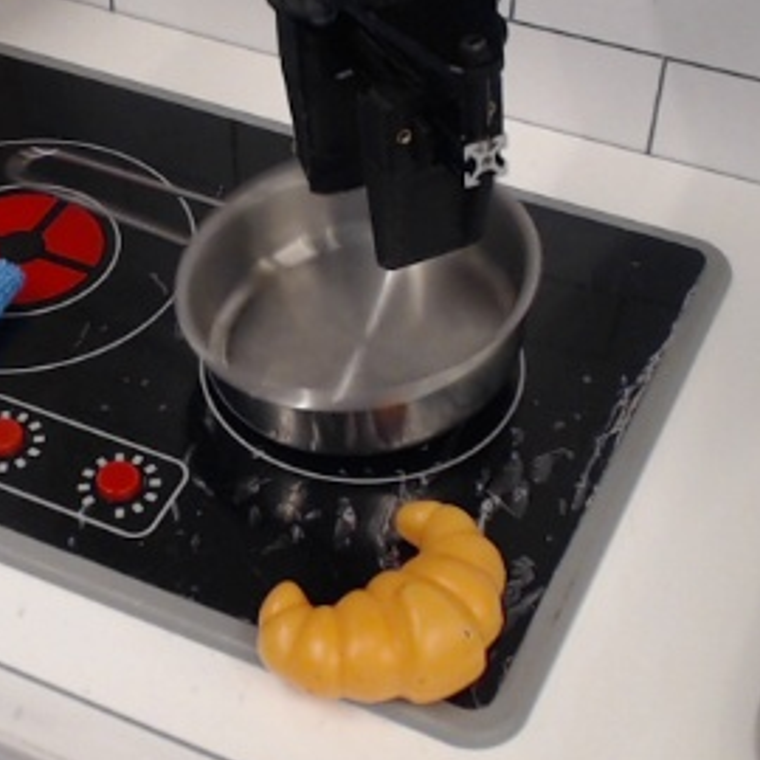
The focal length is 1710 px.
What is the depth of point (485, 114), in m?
0.351
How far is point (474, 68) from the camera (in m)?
0.339
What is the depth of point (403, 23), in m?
0.356
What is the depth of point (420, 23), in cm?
35.5
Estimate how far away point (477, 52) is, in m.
0.343
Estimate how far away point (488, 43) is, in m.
0.345
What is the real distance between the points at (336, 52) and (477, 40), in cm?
6.7
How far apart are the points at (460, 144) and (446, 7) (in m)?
0.031
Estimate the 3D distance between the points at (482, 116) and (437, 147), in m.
0.015
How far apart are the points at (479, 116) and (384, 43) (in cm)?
4.6
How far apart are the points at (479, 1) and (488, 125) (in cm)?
2.7
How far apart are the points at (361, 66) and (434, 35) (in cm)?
4.5
